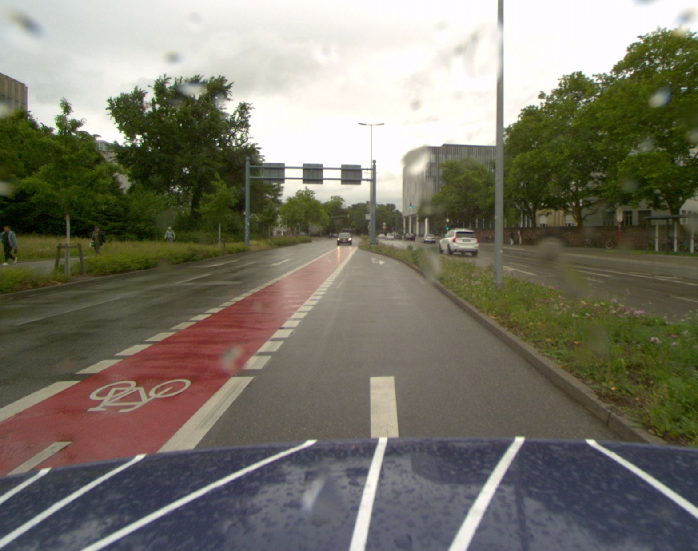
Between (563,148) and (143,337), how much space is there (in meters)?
37.6

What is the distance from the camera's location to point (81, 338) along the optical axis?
288 inches

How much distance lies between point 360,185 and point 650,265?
22145 mm

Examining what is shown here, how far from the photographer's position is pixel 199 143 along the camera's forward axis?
41.2 meters

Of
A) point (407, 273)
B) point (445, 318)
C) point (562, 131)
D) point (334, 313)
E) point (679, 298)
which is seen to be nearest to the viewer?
point (445, 318)

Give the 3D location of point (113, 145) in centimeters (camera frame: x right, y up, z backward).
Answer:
(-2177, 1227, -3896)

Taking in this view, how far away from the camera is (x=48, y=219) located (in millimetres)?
33920

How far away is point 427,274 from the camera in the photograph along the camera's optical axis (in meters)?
13.7

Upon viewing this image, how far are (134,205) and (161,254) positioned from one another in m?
17.4

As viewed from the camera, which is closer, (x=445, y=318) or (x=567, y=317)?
(x=567, y=317)

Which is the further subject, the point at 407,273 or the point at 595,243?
the point at 595,243

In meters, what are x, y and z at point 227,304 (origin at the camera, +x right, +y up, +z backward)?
(-2.89, -0.67, -10.27)

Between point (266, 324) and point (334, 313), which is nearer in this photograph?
point (266, 324)

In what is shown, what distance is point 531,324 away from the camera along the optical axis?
608 centimetres

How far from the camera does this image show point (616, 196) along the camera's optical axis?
98.3ft

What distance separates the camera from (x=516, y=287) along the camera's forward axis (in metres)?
10.1

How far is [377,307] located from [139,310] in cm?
539

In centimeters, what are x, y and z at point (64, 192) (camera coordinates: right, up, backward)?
(-929, 279, -1406)

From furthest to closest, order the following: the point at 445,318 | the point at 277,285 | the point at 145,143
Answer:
the point at 145,143
the point at 277,285
the point at 445,318

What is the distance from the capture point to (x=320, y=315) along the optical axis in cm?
854

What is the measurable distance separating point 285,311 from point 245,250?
23.7 metres

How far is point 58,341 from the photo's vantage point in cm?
733

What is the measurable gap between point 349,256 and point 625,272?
15196mm
